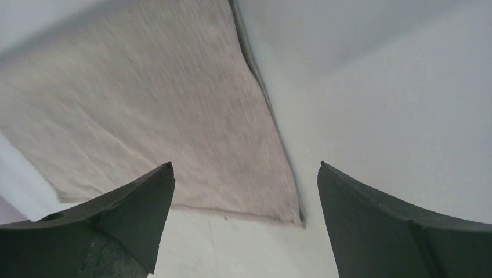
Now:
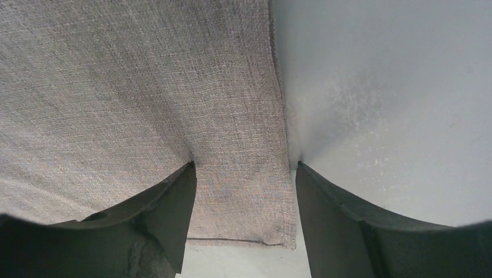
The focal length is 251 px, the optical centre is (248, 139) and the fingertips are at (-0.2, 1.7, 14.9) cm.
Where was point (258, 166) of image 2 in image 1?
[260, 140]
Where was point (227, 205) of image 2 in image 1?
[249, 177]
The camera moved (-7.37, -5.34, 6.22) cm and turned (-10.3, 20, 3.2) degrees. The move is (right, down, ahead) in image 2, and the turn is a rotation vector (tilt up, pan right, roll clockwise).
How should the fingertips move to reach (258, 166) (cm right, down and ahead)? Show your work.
In image 1: (260, 140)
Lens distortion: small
With the camera's turn undone = (260, 140) rotated by (10.3, -20, -3.2) degrees = (168, 95)
Disparity in x = 168 − 258 = -90 px
Pixels from centre = 168 − 248 = -80 px
Depth = (focal length × move right − pixels from centre × move ahead) ÷ disparity = (251 × (-7.37) − (-80) × 6.22) ÷ (-90) = (-1849.87 − (-497.6)) ÷ (-90) = -1352.27 ÷ (-90) = 15.0 cm
Right of the camera = (x − centre x) × depth ÷ focal length = (258 − 248) × 15.0 ÷ 251 = 0.6 cm
Down from the camera = (y − centre y) × depth ÷ focal length = (166 − 139) × 15.0 ÷ 251 = 1.6 cm
Offset = (right, down, depth) − fingertips = (0.6, 1.6, 15.0) − (-0.2, 1.7, 14.9) = (0.8, -0.1, 0.1) cm
If I closed now, would that point be between the fingertips? yes
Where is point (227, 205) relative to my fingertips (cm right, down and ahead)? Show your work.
In image 1: (249, 177)
Lens distortion: small
With the camera's turn undone = (249, 177) rotated by (10.3, -20, -3.2) degrees = (159, 135)
Disparity in y = 135 − 205 = -70 px
Pixels from centre = 135 − 139 = -4 px
Depth = (focal length × move down − pixels from centre × move ahead) ÷ disparity = (251 × (-5.34) − (-4) × 6.22) ÷ (-70) = (-1340.34 − (-24.88)) ÷ (-70) = -1315.46 ÷ (-70) = 18.8 cm
Right of the camera = (x − centre x) × depth ÷ focal length = (227 − 248) × 18.8 ÷ 251 = -1.6 cm
Down from the camera = (y − centre y) × depth ÷ focal length = (205 − 139) × 18.8 ÷ 251 = 4.9 cm
Offset = (right, down, depth) − fingertips = (-1.6, 4.9, 18.8) − (-0.2, 1.7, 14.9) = (-1.4, 3.2, 3.9) cm
If I closed now, would that point be between the fingertips? no
